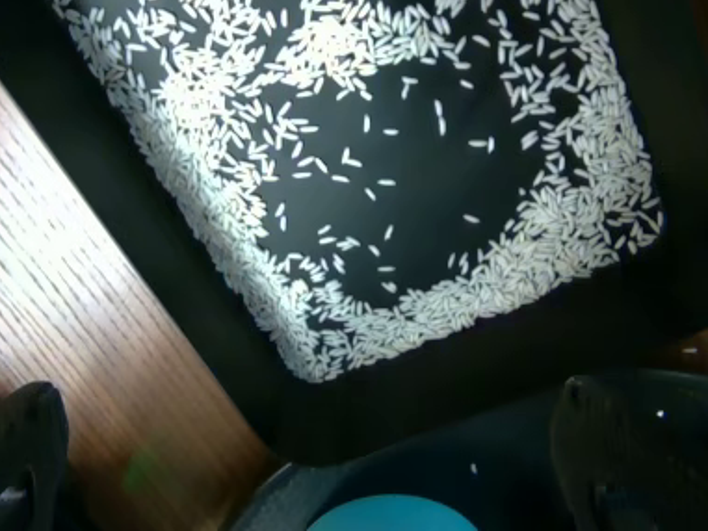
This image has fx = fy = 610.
Q: From the jaws, how far left or right is the black tray seen at column 655, row 297? Give it in millimetres.
A: right: 130 mm
Q: Looking at this photo, what's the depth of the black tray seen at column 655, row 297? Give it in millimetres.
A: 227 mm
